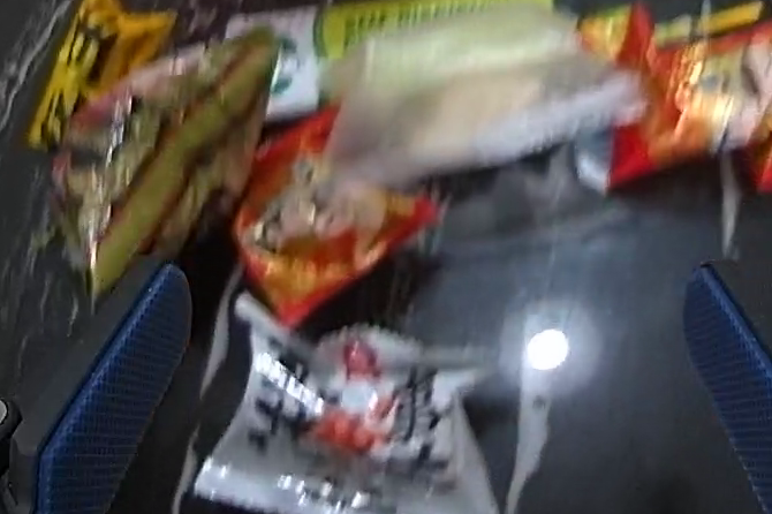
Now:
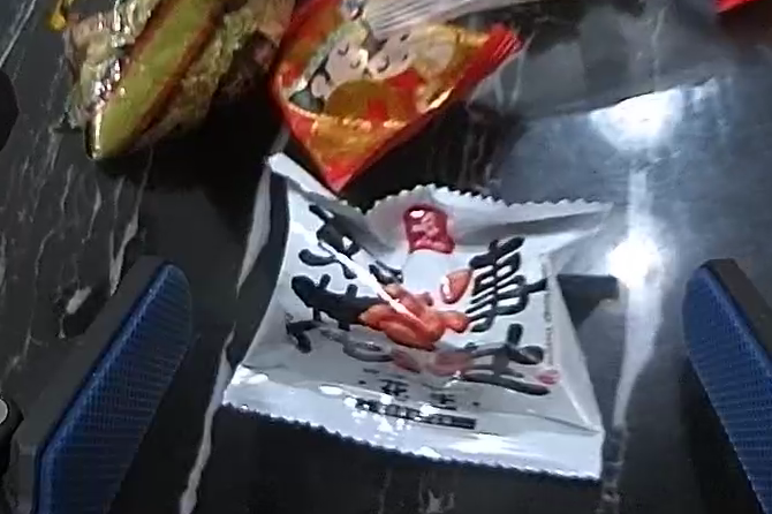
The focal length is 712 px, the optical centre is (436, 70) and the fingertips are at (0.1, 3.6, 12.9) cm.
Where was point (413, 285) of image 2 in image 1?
[349, 405]
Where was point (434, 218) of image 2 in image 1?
[367, 353]
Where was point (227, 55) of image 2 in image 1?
[197, 206]
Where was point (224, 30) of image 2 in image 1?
[195, 185]
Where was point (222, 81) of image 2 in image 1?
[193, 228]
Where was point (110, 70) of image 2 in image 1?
[101, 219]
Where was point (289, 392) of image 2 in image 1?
[248, 483]
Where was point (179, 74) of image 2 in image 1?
[158, 223]
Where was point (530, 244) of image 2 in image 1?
[441, 379]
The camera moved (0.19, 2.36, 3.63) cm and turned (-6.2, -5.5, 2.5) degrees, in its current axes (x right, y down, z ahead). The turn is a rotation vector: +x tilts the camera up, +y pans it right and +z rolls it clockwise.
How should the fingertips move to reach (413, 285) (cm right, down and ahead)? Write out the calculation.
In image 1: (349, 405)
Lens distortion: too large to triangulate
Depth by eye ≈ 12.9 cm
Right of the camera = (x − centre x) × depth ÷ focal length = (413 − 436) × 12.9 ÷ 712 = -0.4 cm
Down from the camera = (y − centre y) × depth ÷ focal length = (285 − 70) × 12.9 ÷ 712 = 3.9 cm
From the fingertips = (right, down, depth) − fingertips = (-0.4, 3.9, 12.9) − (0.1, 3.6, 12.9) = (-0.5, 0.3, 0.0) cm
If I closed now, would that point be between the fingertips? yes
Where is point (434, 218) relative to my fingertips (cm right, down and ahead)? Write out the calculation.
In image 1: (367, 353)
Lens distortion: too large to triangulate
Depth by eye ≈ 13.7 cm
Right of the camera = (x − centre x) × depth ÷ focal length = (434 − 436) × 13.7 ÷ 712 = 0.0 cm
Down from the camera = (y − centre y) × depth ÷ focal length = (218 − 70) × 13.7 ÷ 712 = 2.8 cm
From the fingertips = (right, down, depth) − fingertips = (0.0, 2.8, 13.7) − (0.1, 3.6, 12.9) = (-0.1, -0.8, 0.8) cm
If I closed now, would that point be between the fingertips? maybe
